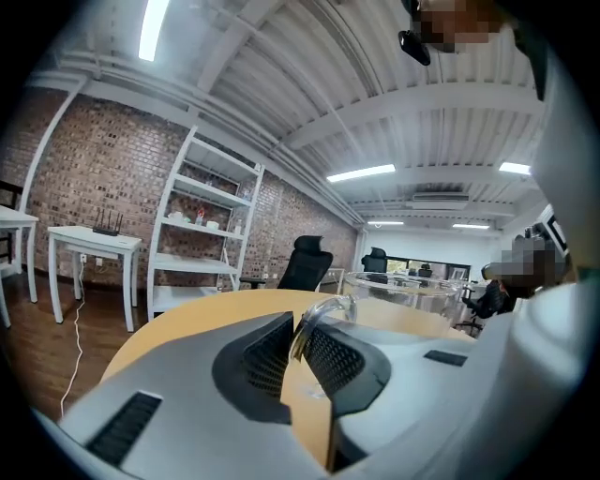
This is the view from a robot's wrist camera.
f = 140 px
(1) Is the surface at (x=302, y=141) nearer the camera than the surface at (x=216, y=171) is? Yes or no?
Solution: No.
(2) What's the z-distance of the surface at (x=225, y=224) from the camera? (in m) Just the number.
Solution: 2.01
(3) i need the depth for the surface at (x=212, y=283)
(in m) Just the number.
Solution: 1.86
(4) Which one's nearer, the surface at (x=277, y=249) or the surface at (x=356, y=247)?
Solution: surface at (x=277, y=249)
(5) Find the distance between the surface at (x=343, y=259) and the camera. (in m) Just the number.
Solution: 5.30
